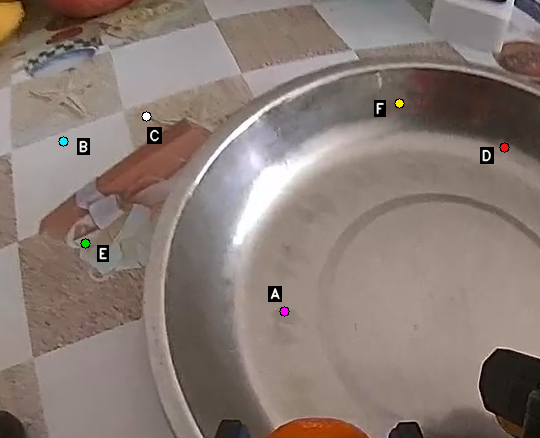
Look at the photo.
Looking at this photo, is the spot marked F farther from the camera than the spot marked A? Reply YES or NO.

YES

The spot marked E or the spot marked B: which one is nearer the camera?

the spot marked E

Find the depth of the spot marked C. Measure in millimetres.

approx. 267 mm

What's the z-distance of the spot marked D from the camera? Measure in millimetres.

approx. 239 mm

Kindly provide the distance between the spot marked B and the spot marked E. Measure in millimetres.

approx. 71 mm

